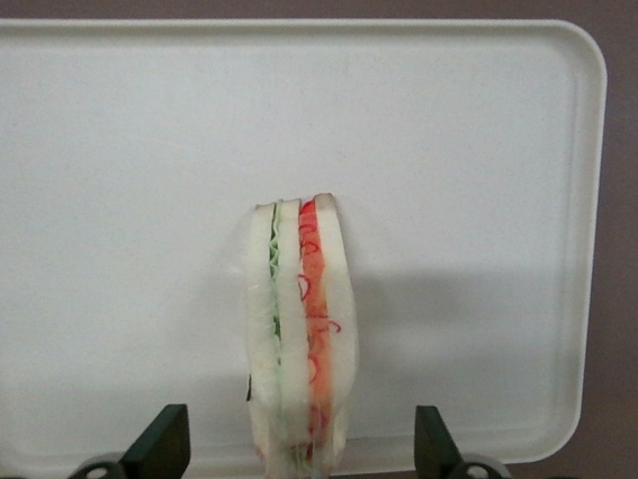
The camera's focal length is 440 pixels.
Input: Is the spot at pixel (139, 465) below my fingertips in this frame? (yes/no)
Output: Yes.
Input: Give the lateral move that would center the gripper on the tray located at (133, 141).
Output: Should be 0.100m left.
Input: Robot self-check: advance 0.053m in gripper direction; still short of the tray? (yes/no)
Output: yes
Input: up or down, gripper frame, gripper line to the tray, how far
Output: Move 0.112m up.
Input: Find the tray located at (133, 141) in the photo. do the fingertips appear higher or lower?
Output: In the photo, the fingertips appear lower than the tray located at (133, 141).
